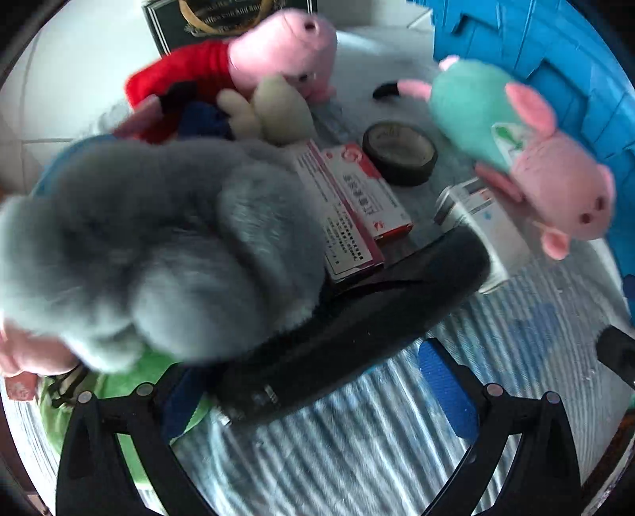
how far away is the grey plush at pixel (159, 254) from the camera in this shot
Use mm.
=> The depth is 61 millimetres.
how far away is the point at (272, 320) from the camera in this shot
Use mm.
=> The depth is 81 millimetres.
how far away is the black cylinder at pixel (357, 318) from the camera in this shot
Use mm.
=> The depth is 92 millimetres.
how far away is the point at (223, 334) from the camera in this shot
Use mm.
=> The depth is 68 millimetres.
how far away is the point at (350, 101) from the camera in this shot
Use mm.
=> The depth is 187 millimetres.
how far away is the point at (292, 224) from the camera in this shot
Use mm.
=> The depth is 78 millimetres.
